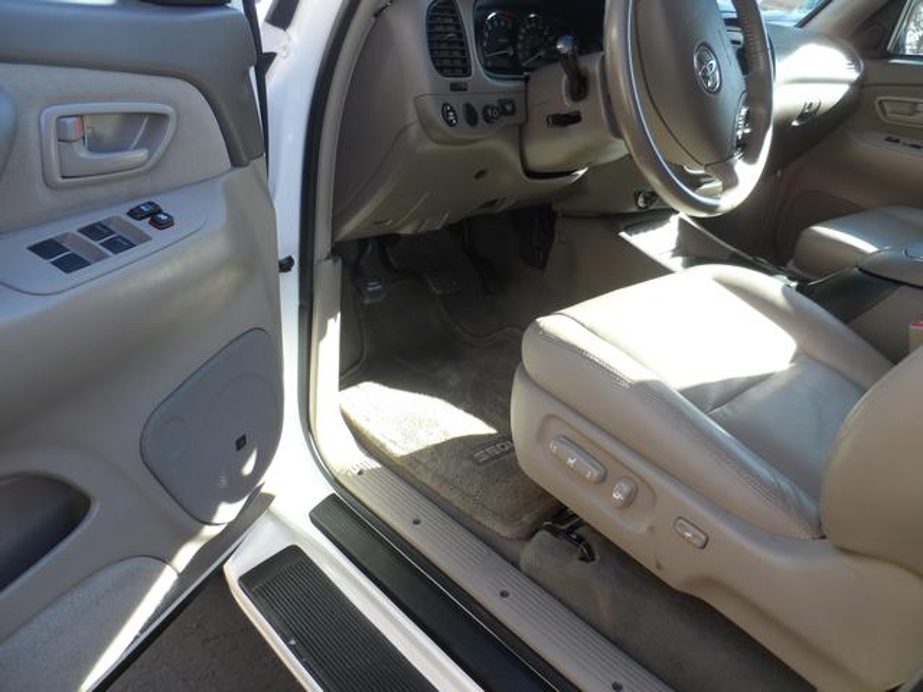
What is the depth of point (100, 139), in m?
0.566
